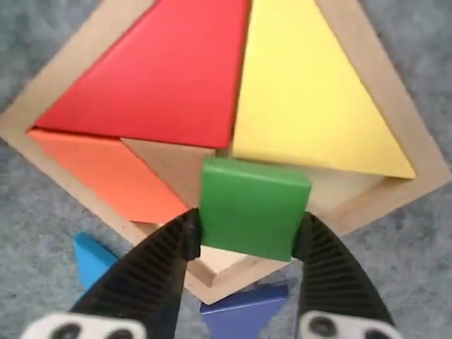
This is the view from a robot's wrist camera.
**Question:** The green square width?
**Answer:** Close to 36 mm.

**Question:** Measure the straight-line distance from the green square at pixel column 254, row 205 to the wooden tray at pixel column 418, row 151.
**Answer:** About 64 mm apart.

